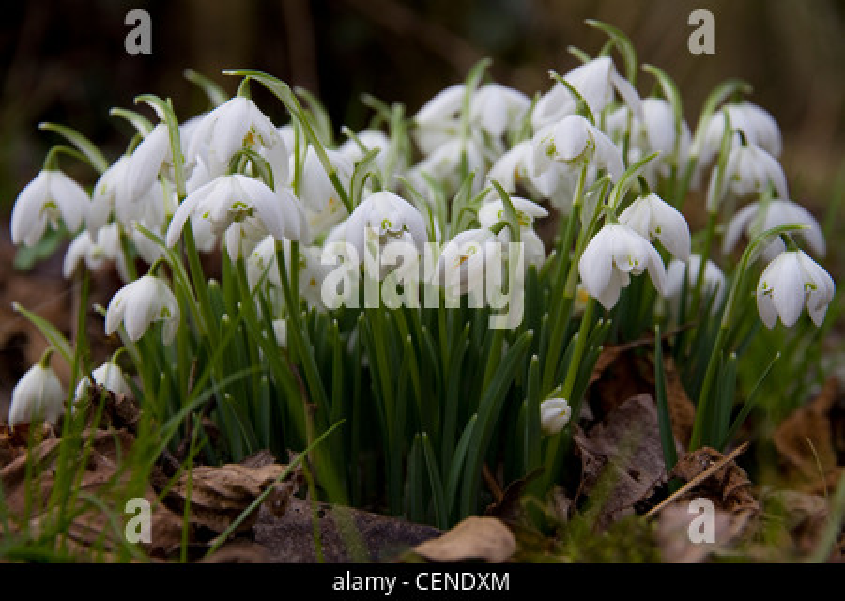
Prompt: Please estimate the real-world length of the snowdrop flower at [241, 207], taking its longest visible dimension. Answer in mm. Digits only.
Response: 26

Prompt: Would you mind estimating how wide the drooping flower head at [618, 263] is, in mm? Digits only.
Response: 17

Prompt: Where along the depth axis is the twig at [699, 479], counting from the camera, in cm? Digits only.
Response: 33.9

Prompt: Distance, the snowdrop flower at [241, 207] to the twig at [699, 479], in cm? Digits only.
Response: 11.9

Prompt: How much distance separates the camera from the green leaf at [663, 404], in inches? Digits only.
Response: 13.6

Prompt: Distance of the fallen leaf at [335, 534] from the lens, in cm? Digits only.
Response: 33.3

